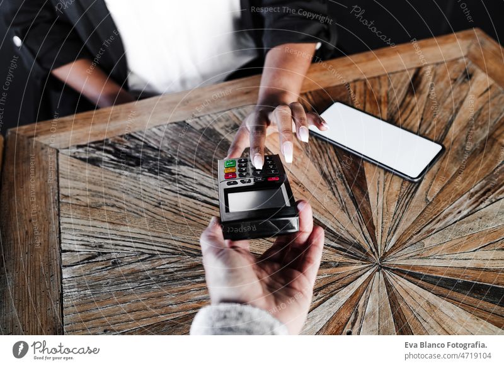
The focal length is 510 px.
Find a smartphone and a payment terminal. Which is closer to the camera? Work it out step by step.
Smartphone: pixel (378, 141), depth ≈ 62.5 cm
Payment terminal: pixel (255, 199), depth ≈ 54.1 cm
Comparison: 54.1 < 62.5
Closer: payment terminal
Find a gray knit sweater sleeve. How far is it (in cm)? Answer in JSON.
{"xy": [235, 321], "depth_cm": 50.1}
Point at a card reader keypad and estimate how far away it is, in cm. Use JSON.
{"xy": [250, 171], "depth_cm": 57.5}
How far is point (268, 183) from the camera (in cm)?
55.9
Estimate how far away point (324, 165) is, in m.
0.606
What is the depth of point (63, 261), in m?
0.542
